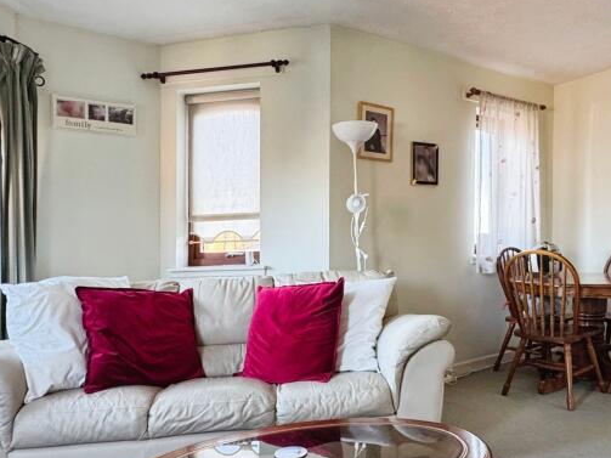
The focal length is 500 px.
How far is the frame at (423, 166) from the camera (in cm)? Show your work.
Endpoints: (425, 141), (425, 185)
Physical size ~ 31.1 cm
Size in pixels = 185 - 141 = 44 px
Depth = focal length * physical size / size in pixels = 500 * 31.1 / 44 = 353.4 cm
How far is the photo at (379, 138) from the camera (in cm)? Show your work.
Endpoints: (375, 103), (375, 160)
Physical size ~ 37.4 cm
Size in pixels = 160 - 103 = 57 px
Depth = focal length * physical size / size in pixels = 500 * 37.4 / 57 = 328.1 cm
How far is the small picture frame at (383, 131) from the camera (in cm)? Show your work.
Endpoints: (375, 103), (373, 160)
Physical size ~ 37.2 cm
Size in pixels = sqrt((375 - 373)**2 + (160 - 103)**2) = 57 px
Depth = focal length * physical size / size in pixels = 500 * 37.2 / 57 = 326.3 cm
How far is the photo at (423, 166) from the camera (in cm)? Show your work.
Endpoints: (425, 141), (424, 185)
Physical size ~ 31.1 cm
Size in pixels = sqrt((425 - 424)**2 + (185 - 141)**2) = 44 px
Depth = focal length * physical size / size in pixels = 500 * 31.1 / 44 = 353.4 cm
